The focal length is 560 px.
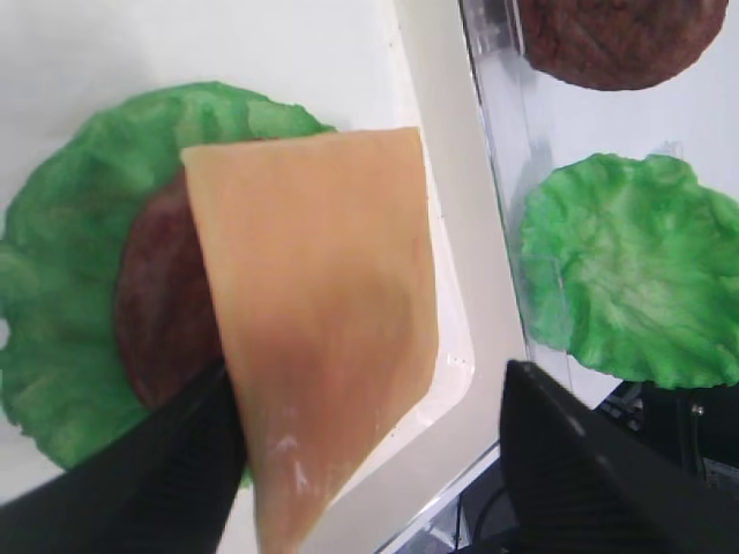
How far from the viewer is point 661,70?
0.209 metres

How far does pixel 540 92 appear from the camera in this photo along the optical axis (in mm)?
279

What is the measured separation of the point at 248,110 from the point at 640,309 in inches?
7.97

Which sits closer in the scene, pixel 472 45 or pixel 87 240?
pixel 87 240

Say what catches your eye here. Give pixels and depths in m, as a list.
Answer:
- loose lettuce leaf (628,270): 0.259 m

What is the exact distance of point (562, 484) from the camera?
88 mm

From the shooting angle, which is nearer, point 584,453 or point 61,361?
point 584,453

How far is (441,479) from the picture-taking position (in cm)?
23.8

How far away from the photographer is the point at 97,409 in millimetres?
147

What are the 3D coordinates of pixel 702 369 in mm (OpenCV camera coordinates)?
(150, 53, 258)

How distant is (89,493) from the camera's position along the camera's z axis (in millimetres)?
71

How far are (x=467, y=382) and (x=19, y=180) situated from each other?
0.642 ft

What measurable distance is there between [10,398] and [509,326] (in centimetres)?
18.7

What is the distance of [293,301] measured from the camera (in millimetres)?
123

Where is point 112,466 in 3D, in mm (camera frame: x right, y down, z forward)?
(-35, 29, 78)

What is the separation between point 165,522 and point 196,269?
0.068 metres

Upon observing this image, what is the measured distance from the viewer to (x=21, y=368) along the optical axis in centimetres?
13.4

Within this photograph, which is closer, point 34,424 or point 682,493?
point 682,493
